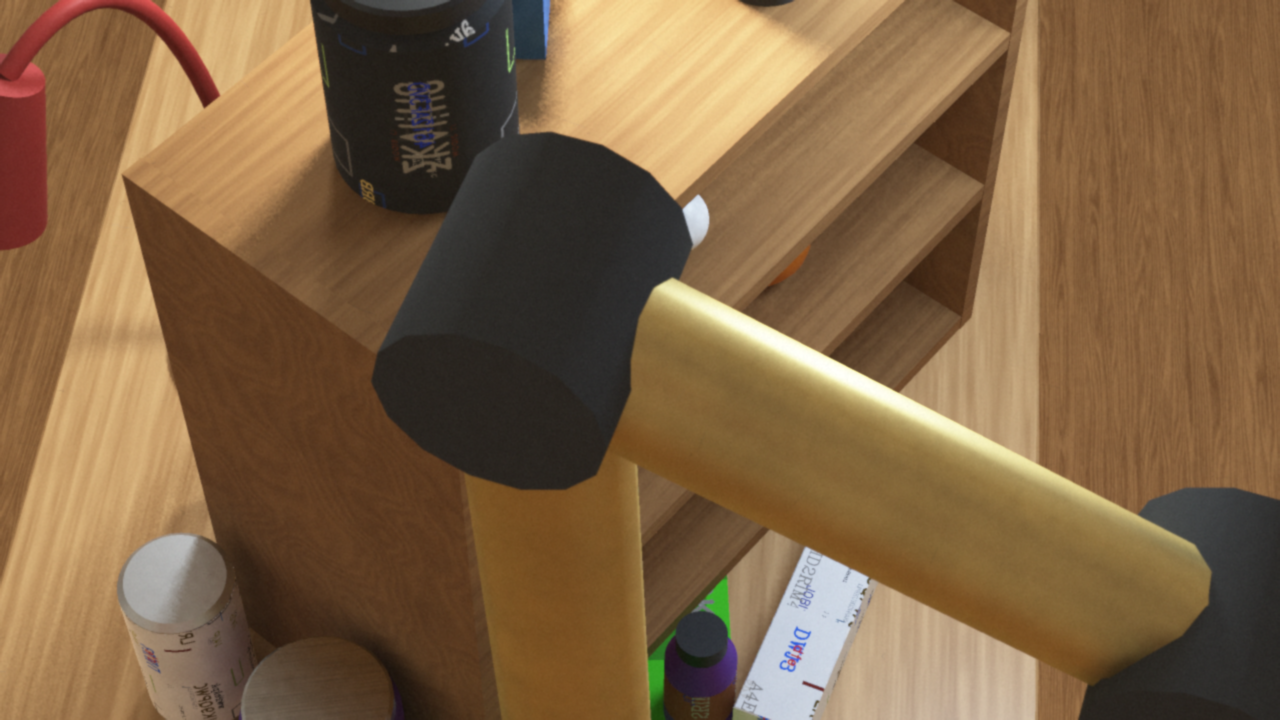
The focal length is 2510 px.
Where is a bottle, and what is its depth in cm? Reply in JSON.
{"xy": [700, 670], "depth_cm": 143.0}
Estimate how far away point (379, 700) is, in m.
1.36
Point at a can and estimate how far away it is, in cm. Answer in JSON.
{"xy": [187, 626], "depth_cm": 139.6}
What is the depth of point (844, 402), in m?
0.93
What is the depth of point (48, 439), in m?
1.61
